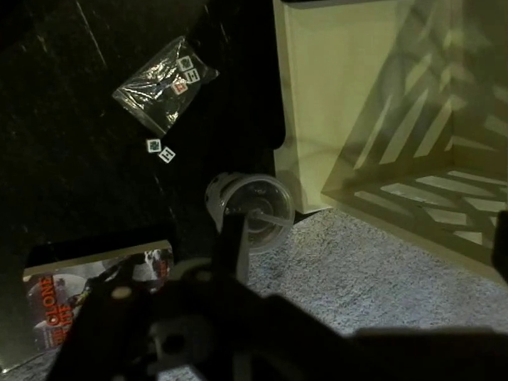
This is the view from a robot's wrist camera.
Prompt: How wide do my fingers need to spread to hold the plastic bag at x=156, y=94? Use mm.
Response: around 74 mm

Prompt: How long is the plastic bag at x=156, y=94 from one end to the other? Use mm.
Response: around 113 mm

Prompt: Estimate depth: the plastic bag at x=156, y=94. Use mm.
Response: around 599 mm

